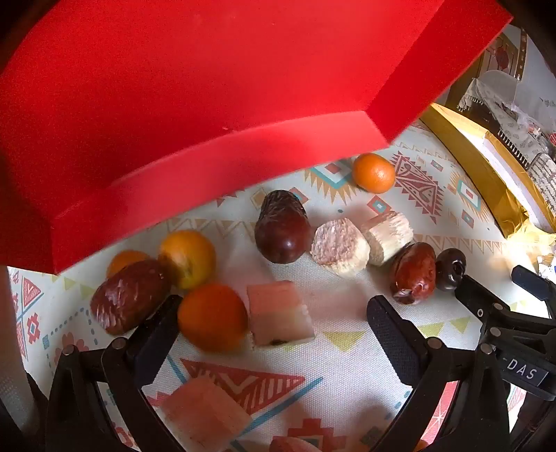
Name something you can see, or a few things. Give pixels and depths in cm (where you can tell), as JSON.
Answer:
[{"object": "tilted red box", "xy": [191, 104]}, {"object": "brown date", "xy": [130, 296], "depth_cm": 7.5}, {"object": "dark round fruit", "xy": [451, 268], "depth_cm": 9.8}, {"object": "pale pink fruit cube", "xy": [280, 315], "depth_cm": 8.1}, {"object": "red date", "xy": [414, 273], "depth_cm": 9.4}, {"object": "dark date", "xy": [282, 231], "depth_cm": 11.0}]

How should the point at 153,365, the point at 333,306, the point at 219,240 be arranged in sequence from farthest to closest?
the point at 219,240 > the point at 333,306 > the point at 153,365

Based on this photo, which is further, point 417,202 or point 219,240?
point 417,202

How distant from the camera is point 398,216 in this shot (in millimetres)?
118

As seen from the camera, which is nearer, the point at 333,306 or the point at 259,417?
the point at 259,417

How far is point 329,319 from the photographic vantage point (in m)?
0.109

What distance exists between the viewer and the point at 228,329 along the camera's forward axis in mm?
83

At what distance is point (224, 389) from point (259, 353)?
0.092 feet

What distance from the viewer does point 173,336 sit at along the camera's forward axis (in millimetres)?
88

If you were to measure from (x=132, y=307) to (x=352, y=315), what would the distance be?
11.3 centimetres

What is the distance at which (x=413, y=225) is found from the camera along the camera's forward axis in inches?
5.87

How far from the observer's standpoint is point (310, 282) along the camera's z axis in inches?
4.85

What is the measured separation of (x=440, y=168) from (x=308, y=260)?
0.227m

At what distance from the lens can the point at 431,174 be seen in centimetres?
19.5

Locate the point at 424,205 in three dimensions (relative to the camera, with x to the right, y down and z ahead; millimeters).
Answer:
(137, -27, 163)

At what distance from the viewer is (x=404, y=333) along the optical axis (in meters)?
0.069

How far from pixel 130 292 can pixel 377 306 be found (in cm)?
11.7

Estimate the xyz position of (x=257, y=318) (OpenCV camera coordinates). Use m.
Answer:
(-0.008, 0.034, 0.081)
